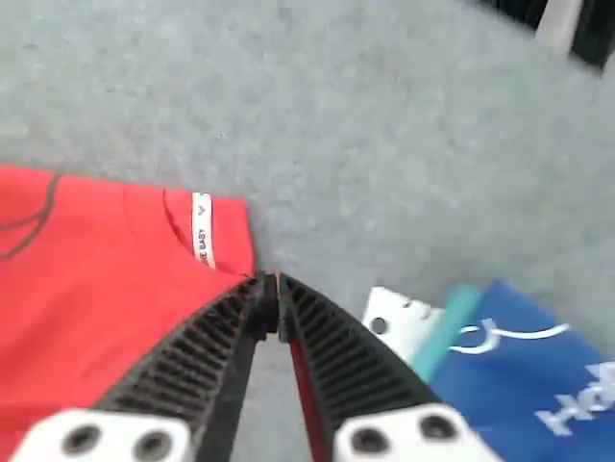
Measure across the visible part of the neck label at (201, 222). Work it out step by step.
True size: about 4.1 cm
Opposite edges: (200, 193), (204, 263)
Size in the image = sqrt((204 - 200)^2 + (263 - 193)^2) = 70 px
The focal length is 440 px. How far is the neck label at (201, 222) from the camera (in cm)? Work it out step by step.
Depth = focal length * true size / size in the image = 440 * 4.1 / 70 = 25.8 cm
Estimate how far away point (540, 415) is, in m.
0.214
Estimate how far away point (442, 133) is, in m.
0.285
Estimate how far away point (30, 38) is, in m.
0.261
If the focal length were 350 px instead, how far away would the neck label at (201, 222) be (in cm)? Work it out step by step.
Depth = focal length * true size / size in the image = 350 * 4.1 / 70 = 20.5 cm
